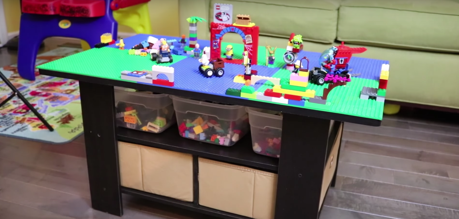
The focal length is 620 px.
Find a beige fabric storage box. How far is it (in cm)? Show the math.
Pixel: (156, 171)
Endpoints: (120, 157), (192, 184)
Size in pixels = sqrt((192 - 120)**2 + (184 - 157)**2) = 77 px
Real size ~ 21.8 cm
Distance = focal length * real size / size in pixels = 620 * 21.8 / 77 = 175.5 cm
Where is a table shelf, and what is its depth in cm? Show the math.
Pixel: (201, 148)
Endpoints: (117, 131), (278, 162)
Size in pixels = sqrt((278 - 117)**2 + (162 - 131)**2) = 164 px
Real size ~ 44.4 cm
Distance = focal length * real size / size in pixels = 620 * 44.4 / 164 = 167.9 cm
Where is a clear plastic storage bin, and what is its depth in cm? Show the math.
Pixel: (210, 121)
Endpoints: (175, 112), (248, 129)
Size in pixels = sqrt((248 - 175)**2 + (129 - 112)**2) = 75 px
Real size ~ 20.6 cm
Distance = focal length * real size / size in pixels = 620 * 20.6 / 75 = 170.3 cm
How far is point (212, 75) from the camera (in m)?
1.675
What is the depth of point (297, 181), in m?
1.594
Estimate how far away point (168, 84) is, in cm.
158.0
